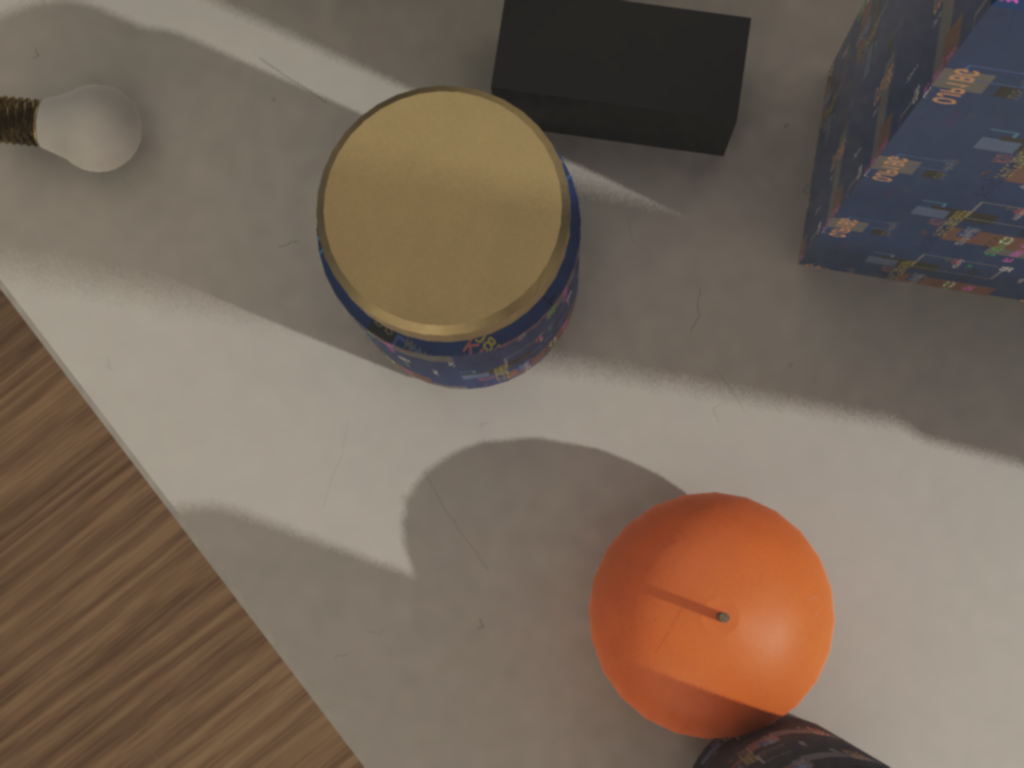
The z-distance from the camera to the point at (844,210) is 40.8 cm.
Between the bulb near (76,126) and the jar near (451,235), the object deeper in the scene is the bulb.
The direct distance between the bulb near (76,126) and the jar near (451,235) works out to 14.0 cm.
